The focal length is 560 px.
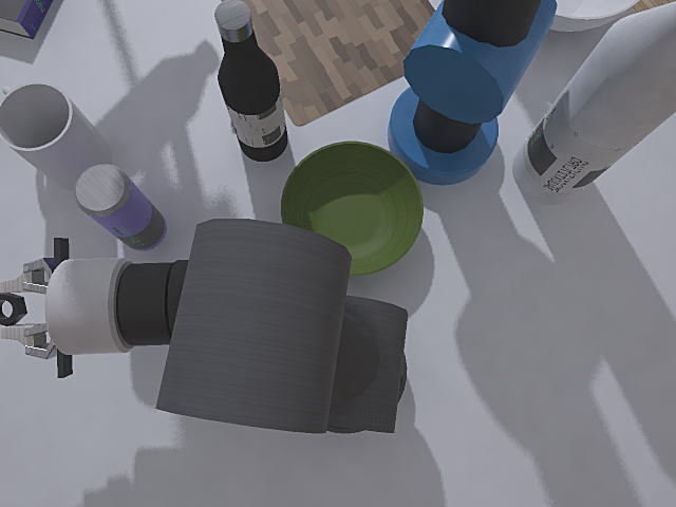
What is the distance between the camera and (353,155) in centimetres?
65.9

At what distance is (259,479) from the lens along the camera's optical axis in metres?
0.594

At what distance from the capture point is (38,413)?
607 millimetres

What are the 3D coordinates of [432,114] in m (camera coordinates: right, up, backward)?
(0.099, 0.145, -0.591)

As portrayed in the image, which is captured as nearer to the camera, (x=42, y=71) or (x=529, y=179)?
(x=529, y=179)

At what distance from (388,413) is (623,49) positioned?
35.1 cm

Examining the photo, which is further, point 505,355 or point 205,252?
point 505,355

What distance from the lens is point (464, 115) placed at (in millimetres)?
529

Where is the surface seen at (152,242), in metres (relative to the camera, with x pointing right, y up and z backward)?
(-0.209, 0.013, -0.637)

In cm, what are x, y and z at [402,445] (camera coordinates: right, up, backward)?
(7.0, -20.5, -60.4)

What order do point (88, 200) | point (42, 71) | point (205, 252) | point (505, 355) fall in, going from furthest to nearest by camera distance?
point (42, 71)
point (505, 355)
point (88, 200)
point (205, 252)

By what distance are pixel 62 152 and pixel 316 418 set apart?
439 millimetres

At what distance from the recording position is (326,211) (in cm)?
66.6

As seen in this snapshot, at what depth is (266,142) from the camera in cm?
63.7

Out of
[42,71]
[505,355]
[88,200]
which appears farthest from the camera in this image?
[42,71]

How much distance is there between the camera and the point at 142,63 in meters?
0.717

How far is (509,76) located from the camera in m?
0.473

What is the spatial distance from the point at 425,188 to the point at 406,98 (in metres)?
0.109

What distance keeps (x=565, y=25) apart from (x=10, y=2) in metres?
0.680

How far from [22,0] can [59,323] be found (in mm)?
476

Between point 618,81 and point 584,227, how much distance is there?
0.251 m

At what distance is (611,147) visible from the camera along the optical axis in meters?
0.525
